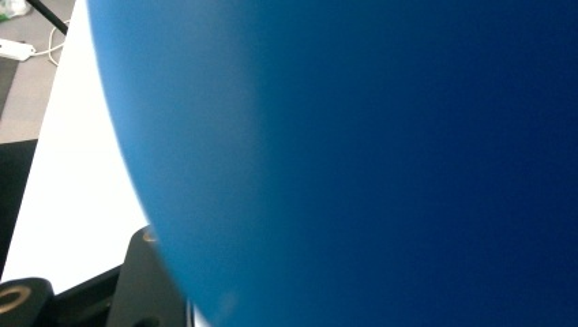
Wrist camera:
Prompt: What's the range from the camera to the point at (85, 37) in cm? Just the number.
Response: 29.3

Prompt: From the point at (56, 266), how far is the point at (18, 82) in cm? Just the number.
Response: 155.8

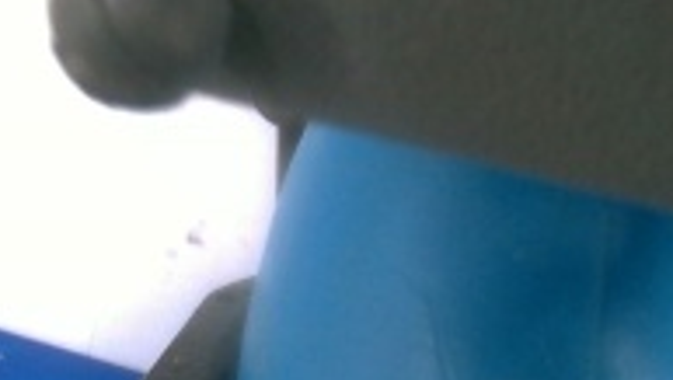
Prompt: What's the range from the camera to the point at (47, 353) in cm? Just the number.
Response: 38.3

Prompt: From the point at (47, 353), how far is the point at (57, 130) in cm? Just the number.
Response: 10.9

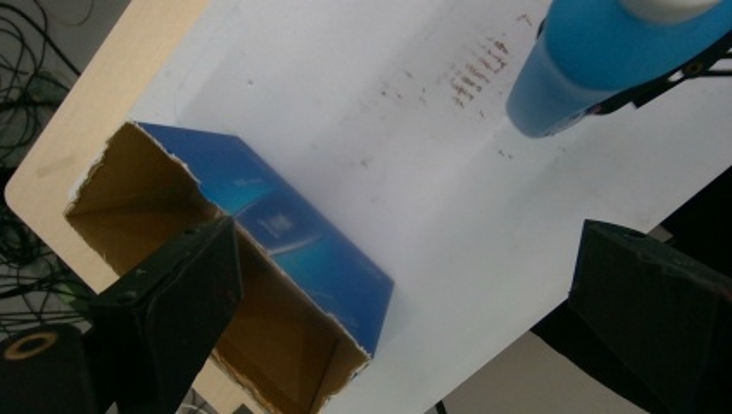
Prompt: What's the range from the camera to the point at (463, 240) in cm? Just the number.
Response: 40.9

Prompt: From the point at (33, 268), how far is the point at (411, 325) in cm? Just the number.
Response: 150.2

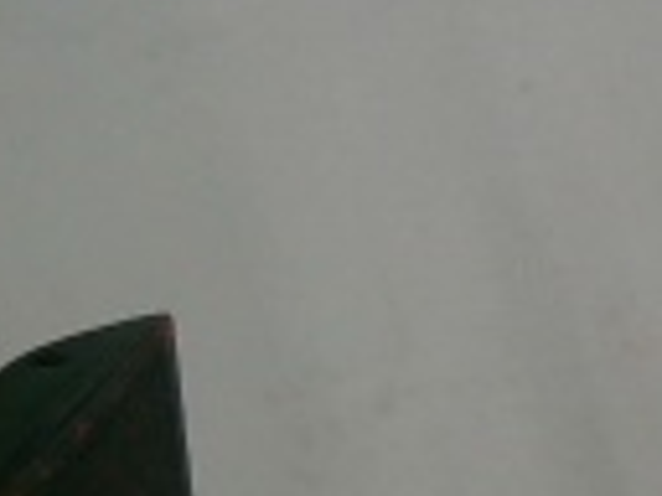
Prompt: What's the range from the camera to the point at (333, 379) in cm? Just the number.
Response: 26.9

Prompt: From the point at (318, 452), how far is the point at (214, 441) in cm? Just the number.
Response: 2.4

